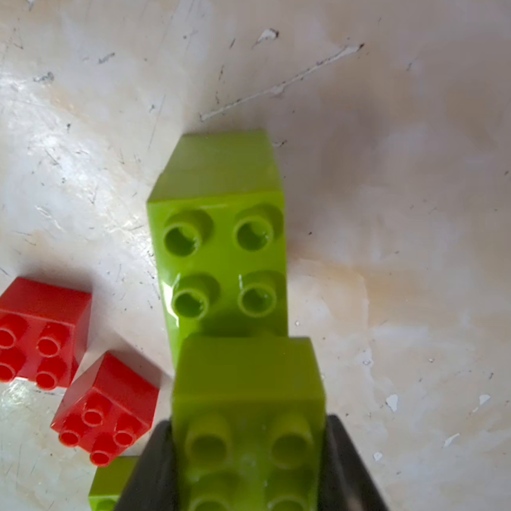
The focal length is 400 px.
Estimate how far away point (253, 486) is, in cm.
8.2
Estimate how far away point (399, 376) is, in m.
0.187
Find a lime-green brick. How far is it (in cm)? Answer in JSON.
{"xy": [246, 386], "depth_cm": 8.2}
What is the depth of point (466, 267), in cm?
16.4
